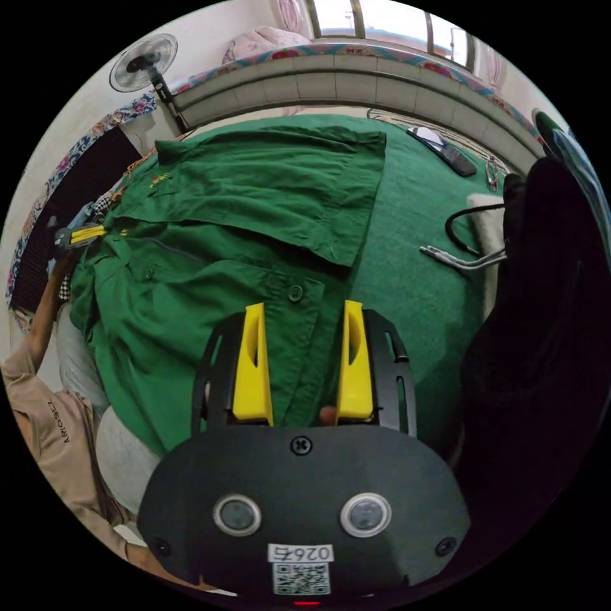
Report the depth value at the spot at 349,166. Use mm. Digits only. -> 245
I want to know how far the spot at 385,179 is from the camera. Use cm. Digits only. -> 23.8
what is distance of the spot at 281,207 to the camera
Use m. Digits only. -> 0.216
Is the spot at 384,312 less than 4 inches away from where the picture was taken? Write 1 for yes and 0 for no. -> 0
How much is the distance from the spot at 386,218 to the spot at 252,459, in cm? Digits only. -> 27.3
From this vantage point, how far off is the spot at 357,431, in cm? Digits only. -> 4.7
